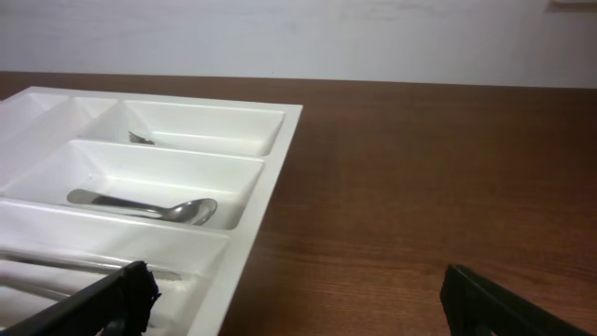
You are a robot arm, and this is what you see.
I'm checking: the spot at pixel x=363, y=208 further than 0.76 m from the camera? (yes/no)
no
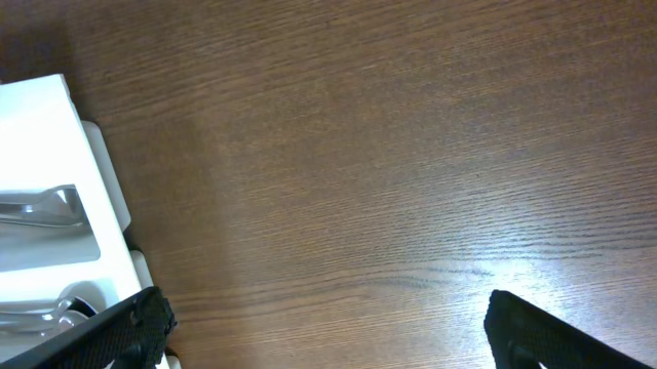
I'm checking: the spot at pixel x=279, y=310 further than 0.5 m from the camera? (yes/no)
no
